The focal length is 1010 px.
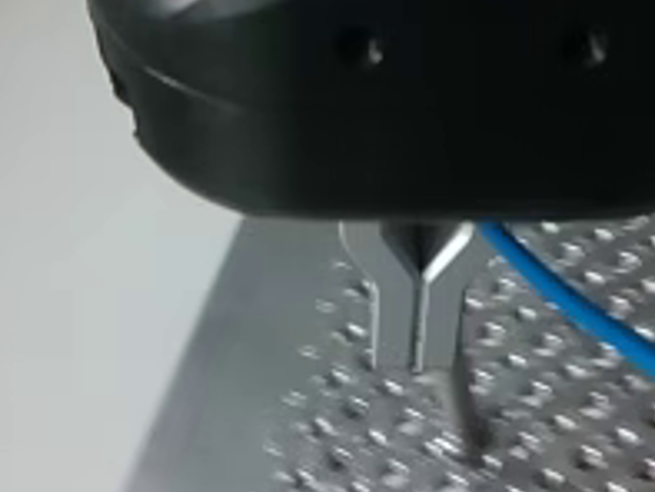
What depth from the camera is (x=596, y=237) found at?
0.38 m

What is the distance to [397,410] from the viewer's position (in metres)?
0.35

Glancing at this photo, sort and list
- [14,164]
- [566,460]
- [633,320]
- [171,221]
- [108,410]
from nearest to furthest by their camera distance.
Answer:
[566,460], [633,320], [108,410], [171,221], [14,164]

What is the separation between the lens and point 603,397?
338 millimetres

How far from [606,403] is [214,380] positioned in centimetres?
14.0

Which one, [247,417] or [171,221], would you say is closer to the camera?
[247,417]

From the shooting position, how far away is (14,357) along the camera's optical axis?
0.40m

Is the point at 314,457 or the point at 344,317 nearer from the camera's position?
the point at 314,457

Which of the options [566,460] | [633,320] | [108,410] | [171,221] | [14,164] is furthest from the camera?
[14,164]

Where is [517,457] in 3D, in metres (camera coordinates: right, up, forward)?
(0.063, -0.071, 0.334)

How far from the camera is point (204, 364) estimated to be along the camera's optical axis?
37.6cm

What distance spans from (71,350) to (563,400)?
18.9cm

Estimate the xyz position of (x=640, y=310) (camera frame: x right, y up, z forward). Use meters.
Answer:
(0.110, -0.023, 0.354)

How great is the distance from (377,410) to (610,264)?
102mm

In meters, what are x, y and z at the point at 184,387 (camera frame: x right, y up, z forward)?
(-0.053, -0.052, 0.371)

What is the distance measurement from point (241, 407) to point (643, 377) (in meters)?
0.14

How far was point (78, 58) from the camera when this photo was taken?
0.51 m

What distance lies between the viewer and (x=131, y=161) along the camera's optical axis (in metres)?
0.46

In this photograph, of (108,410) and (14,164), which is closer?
(108,410)

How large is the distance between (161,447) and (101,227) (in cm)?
11.6

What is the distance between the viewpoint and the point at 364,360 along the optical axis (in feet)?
1.19

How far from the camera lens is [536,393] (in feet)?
1.13
